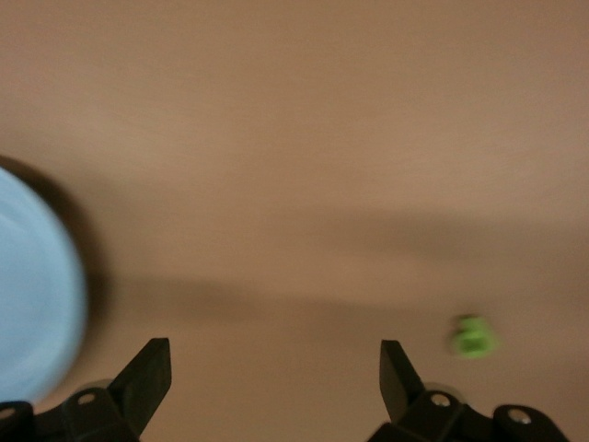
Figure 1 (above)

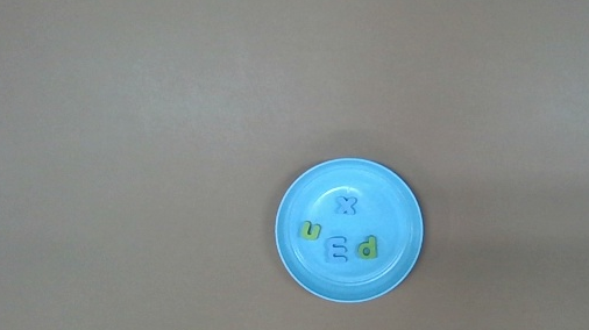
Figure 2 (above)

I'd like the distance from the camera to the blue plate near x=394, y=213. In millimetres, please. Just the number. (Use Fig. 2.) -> 629
